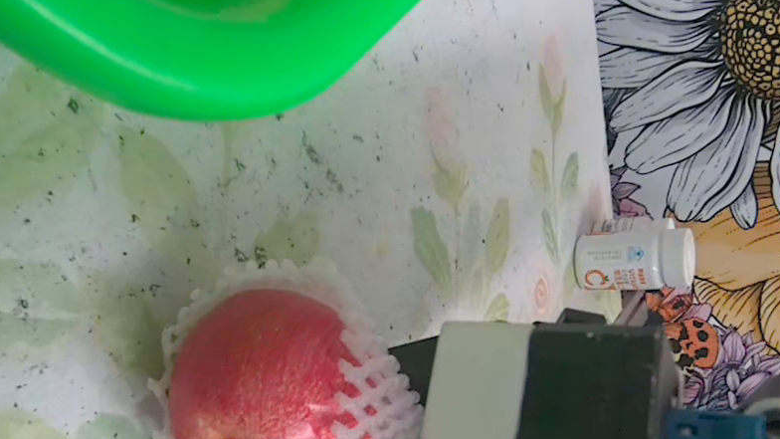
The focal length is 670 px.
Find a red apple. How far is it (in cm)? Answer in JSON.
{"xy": [260, 381], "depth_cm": 17.8}
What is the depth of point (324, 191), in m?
0.282
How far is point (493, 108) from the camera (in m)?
0.415
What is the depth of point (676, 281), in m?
0.497
